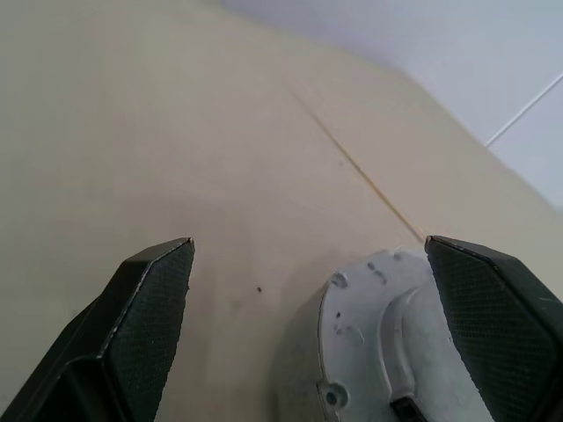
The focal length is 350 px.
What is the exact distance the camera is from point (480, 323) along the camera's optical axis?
0.249 ft

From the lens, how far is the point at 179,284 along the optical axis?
0.300 feet

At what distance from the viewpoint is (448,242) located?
0.09 metres

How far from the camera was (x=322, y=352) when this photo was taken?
4.00 inches

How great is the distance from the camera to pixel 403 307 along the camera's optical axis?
0.11 m

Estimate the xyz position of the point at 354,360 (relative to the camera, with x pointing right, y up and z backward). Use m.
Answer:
(0.022, -0.042, -0.099)

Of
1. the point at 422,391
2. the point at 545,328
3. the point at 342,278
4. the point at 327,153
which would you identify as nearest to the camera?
the point at 545,328

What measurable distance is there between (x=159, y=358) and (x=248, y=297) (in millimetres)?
57

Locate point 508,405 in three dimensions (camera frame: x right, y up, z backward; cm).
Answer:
(4.5, -3.7, -6.6)

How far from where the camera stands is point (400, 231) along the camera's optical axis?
0.744ft

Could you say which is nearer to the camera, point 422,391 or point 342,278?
point 422,391

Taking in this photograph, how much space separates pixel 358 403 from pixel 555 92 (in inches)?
22.69

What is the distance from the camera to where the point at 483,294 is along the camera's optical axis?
7.4 centimetres

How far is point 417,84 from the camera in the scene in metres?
0.58

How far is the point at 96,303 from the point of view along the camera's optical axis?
65 mm

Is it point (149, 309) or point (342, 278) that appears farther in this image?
point (342, 278)

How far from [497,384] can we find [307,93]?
27.5 cm

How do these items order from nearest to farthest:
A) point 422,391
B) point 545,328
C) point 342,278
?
point 545,328 → point 422,391 → point 342,278

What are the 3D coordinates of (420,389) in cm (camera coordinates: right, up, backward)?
(3.8, -4.7, -9.2)

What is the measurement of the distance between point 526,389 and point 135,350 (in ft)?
0.24

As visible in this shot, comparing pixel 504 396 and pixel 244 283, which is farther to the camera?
pixel 244 283

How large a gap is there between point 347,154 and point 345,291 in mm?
165

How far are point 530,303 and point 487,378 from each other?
0.02 m
